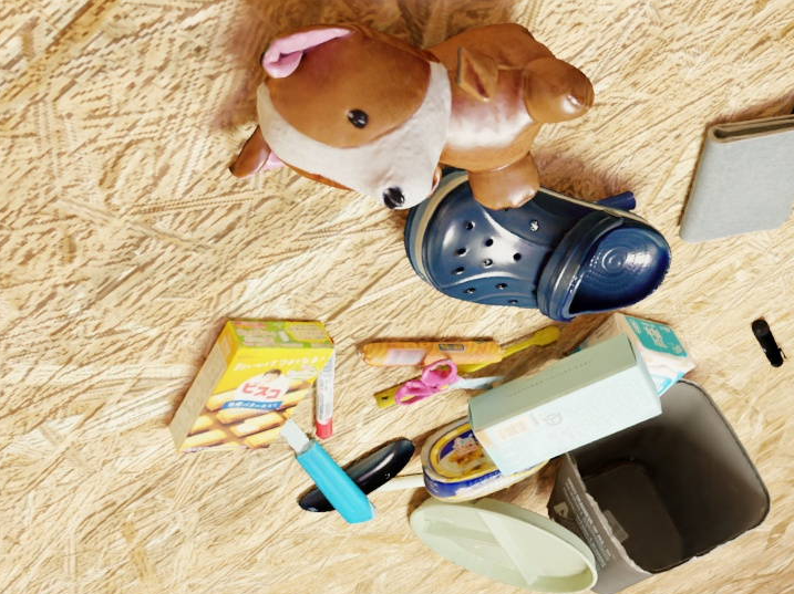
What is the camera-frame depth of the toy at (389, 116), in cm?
60.6
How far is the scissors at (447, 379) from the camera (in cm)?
95.5
